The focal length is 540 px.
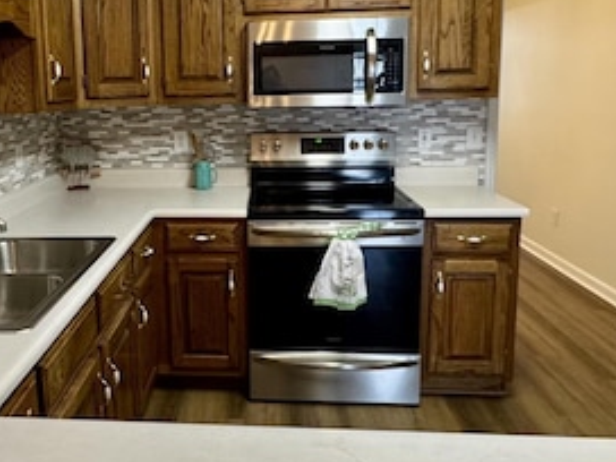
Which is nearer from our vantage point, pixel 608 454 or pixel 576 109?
pixel 608 454

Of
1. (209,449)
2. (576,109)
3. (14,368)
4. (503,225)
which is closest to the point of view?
(209,449)

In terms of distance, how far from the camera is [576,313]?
12.3ft

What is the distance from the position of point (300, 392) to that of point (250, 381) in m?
0.23

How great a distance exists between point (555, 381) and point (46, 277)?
242cm

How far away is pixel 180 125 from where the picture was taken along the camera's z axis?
9.33 feet

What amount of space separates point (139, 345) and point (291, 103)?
126 cm

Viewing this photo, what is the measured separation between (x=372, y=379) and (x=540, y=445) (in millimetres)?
1658

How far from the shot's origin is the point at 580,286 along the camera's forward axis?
13.7 ft

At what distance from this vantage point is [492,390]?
9.09 feet

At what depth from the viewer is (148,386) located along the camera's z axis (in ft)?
7.59

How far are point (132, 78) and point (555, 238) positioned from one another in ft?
11.3

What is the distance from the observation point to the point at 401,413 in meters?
2.61

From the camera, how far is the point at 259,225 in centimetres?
238

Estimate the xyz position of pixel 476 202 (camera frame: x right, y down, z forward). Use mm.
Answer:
(719, -158, 2658)

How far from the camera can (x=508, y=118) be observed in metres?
5.08

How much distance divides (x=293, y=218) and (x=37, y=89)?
3.86 ft

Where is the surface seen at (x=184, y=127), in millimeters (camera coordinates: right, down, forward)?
(-702, -579, 2850)

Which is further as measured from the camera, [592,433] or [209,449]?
[592,433]

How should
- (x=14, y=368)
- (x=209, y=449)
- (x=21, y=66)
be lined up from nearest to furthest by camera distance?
(x=209, y=449), (x=14, y=368), (x=21, y=66)

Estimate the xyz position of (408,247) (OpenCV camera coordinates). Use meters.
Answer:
(0.39, 0.05, 2.48)

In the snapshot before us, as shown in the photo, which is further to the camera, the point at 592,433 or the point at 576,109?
the point at 576,109

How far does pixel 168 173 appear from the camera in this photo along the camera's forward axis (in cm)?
291
